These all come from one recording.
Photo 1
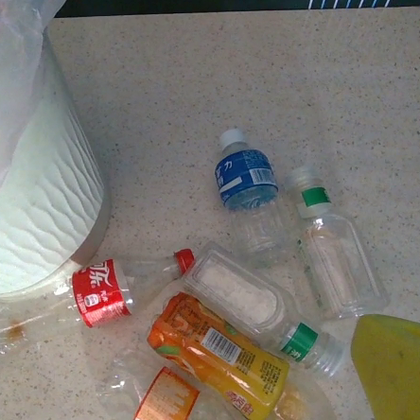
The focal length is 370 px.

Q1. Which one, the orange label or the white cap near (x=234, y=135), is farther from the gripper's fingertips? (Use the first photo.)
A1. The white cap.

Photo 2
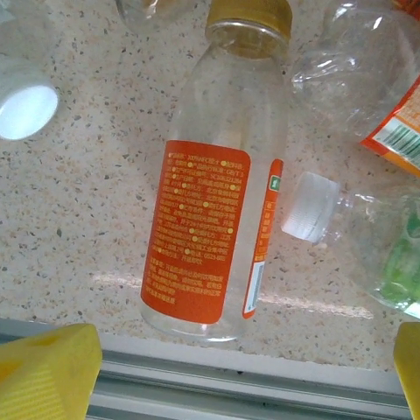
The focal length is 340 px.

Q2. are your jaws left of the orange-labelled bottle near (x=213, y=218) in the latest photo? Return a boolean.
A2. False

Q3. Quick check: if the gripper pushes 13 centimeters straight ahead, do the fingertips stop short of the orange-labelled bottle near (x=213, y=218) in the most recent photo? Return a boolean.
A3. False

